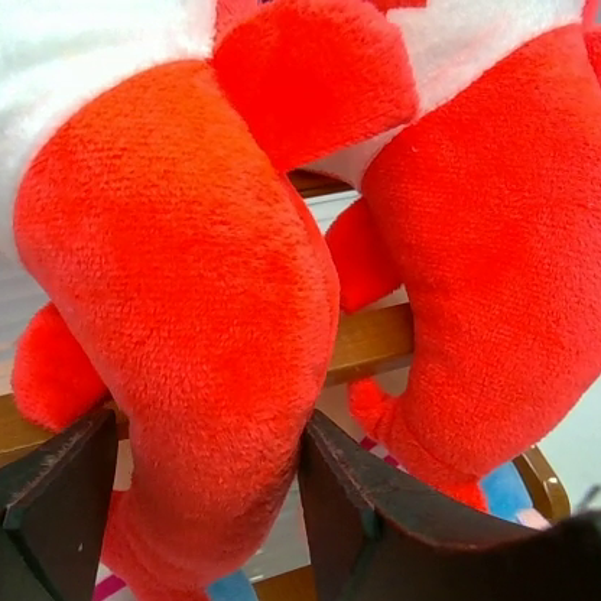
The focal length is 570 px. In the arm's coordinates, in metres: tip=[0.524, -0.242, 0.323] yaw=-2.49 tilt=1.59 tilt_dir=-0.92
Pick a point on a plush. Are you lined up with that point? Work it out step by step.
Plush: pixel (506, 205)
Going straight down, the gripper lands at: (204, 416)
Offset right in the picture ≈ 0.076 m
Offset up in the picture ≈ 0.036 m
Picture right, in the arm's axes = (cos(yaw), sin(yaw)) = (cos(-2.49), sin(-2.49)) = (-0.795, -0.606)
Picture up, in the arm's axes = (-sin(yaw), cos(yaw)) = (0.606, -0.795)
Move = offset right * picture right + offset up * picture up = 0.076 * (-0.795, -0.606) + 0.036 * (0.606, -0.795) = (-0.039, -0.075) m
Target = tip + move = (0.524, -0.242) + (-0.039, -0.075) = (0.485, -0.317) m
Length of the move = sqrt((-0.039)^2 + (-0.075)^2) = 0.085 m
Lined up (within 0.02 m)? 0.085 >= 0.02, so no
